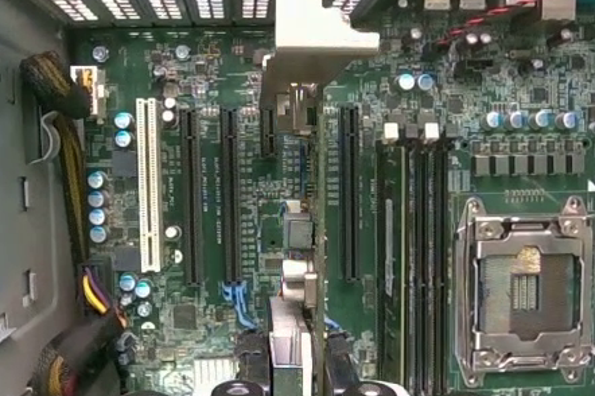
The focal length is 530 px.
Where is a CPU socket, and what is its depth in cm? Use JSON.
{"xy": [522, 264], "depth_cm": 28.0}
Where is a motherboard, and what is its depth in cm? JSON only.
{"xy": [462, 166], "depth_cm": 27.9}
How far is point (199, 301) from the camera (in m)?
0.28
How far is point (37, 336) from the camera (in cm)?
22.2
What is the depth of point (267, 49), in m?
0.27
